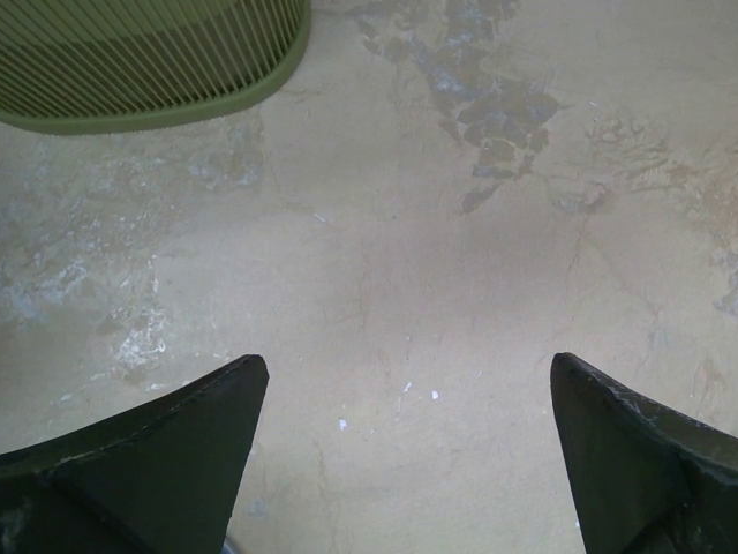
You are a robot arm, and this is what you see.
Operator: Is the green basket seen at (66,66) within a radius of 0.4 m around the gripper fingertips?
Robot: Yes
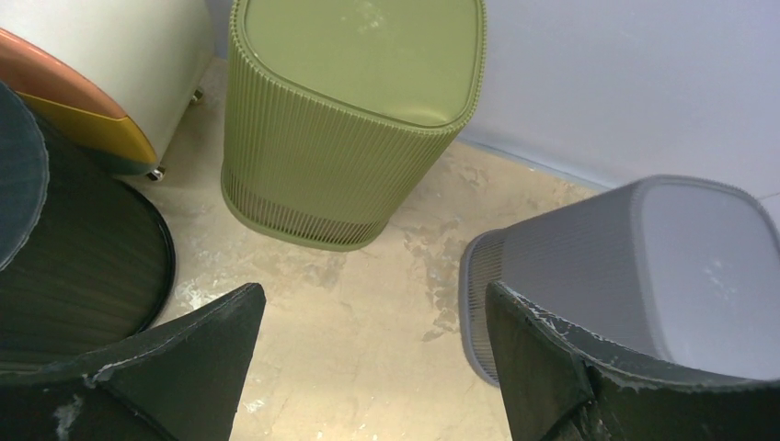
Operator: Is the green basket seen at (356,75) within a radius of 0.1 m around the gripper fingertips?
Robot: No
